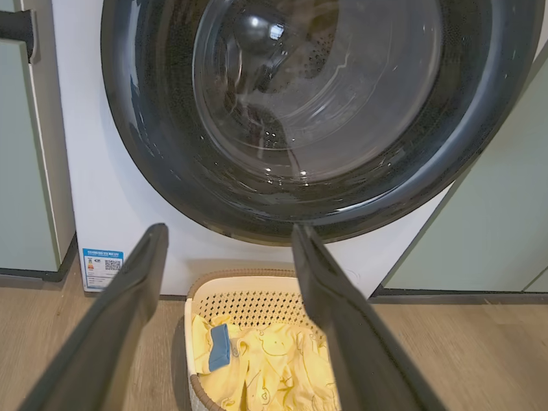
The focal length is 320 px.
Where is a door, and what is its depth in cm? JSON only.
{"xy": [155, 123], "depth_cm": 39.2}
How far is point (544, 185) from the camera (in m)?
0.546
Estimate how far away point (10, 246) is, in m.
0.527
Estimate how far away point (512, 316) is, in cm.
81.4
